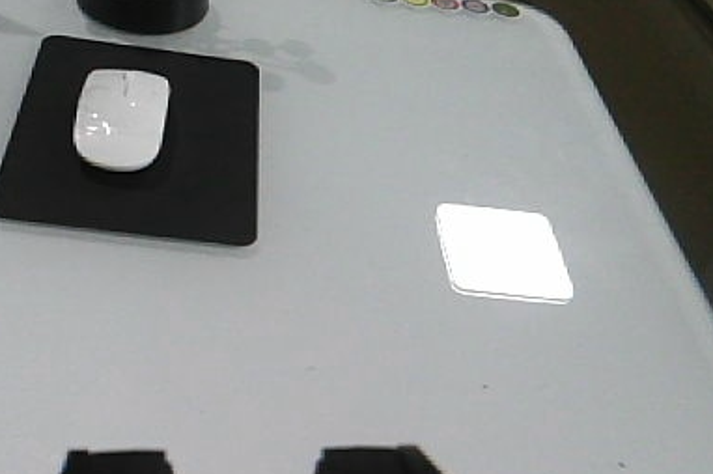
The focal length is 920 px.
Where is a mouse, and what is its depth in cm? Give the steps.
Pixel: (124, 103)
Edges: (77, 113), (162, 126)
Apparent size = √((162 − 77)² + (126 − 113)²) = 86 px
Physical size ≈ 5.6 cm
Depth = focal length × physical size / apparent size = 920 × 5.6 / 86 = 59.9 cm
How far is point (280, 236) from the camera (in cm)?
57.1
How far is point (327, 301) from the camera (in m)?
0.54
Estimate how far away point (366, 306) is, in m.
0.54
